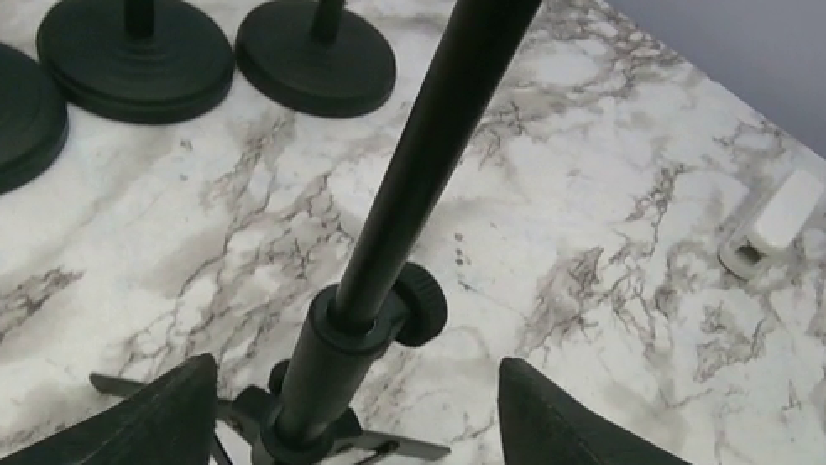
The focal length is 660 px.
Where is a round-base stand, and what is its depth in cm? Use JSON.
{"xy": [341, 79], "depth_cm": 42.6}
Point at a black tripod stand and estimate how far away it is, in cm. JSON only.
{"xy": [301, 423], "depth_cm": 17.6}
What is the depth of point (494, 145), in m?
0.46
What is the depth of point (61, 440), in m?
0.10
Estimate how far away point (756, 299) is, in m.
0.45
